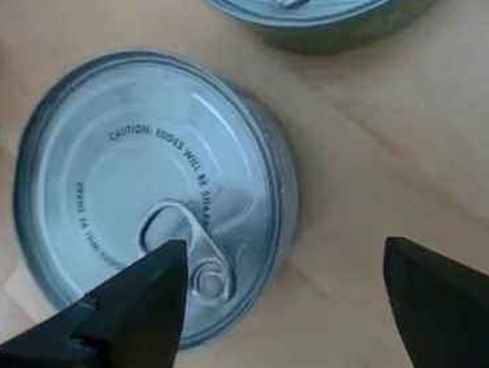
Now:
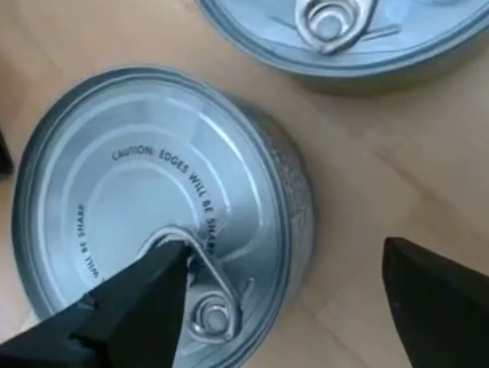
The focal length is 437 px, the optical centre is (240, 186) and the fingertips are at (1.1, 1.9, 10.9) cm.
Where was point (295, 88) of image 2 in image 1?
[262, 48]
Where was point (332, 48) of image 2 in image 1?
[292, 2]
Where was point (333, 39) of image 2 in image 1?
out of view
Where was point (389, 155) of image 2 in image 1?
[356, 113]
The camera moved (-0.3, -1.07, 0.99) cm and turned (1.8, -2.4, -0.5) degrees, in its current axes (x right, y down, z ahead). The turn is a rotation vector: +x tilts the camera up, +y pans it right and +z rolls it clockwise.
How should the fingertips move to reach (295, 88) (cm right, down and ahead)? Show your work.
Same point in image 1: (262, 48)
Lens distortion: small
With the camera's turn undone = (262, 48) rotated by (-1.8, 2.4, 0.5) degrees = (281, 63)
Parallax in y = 63 − 88 = -25 px
Pixels from centre = 63 − 186 = -123 px
Depth = (focal length × move down − pixels from centre × move ahead) ÷ parallax = (437 × (-1.07) − (-123) × 0.99) ÷ (-25) = (-467.59 − (-121.77)) ÷ (-25) = -345.82 ÷ (-25) = 13.8 cm
Right of the camera = (x − centre x) × depth ÷ focal length = (295 − 240) × 13.8 ÷ 437 = 1.7 cm
Down from the camera = (y − centre y) × depth ÷ focal length = (88 − 186) × 13.8 ÷ 437 = -3.1 cm
Offset = (right, down, depth) − fingertips = (1.7, -3.1, 13.8) − (1.1, 1.9, 10.9) = (0.6, -5.0, 2.9) cm
Between the fingers? no
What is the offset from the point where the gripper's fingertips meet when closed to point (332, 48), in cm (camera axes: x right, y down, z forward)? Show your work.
Same point in image 1: (292, 2)
Lens distortion: small
With the camera's turn undone = (292, 2) rotated by (-1.8, 2.4, 0.5) degrees = (311, 17)
Parallax in y = 17 − 48 = -31 px
Pixels from centre = 17 − 186 = -169 px
Depth = (focal length × move down − pixels from centre × move ahead) ÷ parallax = (437 × (-1.07) − (-169) × 0.99) ÷ (-31) = (-467.59 − (-167.31)) ÷ (-31) = -300.28 ÷ (-31) = 9.7 cm
Right of the camera = (x − centre x) × depth ÷ focal length = (332 − 240) × 9.7 ÷ 437 = 2.0 cm
Down from the camera = (y − centre y) × depth ÷ focal length = (48 − 186) × 9.7 ÷ 437 = -3.1 cm
Offset = (right, down, depth) − fingertips = (2.0, -3.1, 9.7) − (1.1, 1.9, 10.9) = (0.9, -5.0, -1.2) cm
Between the fingers? no
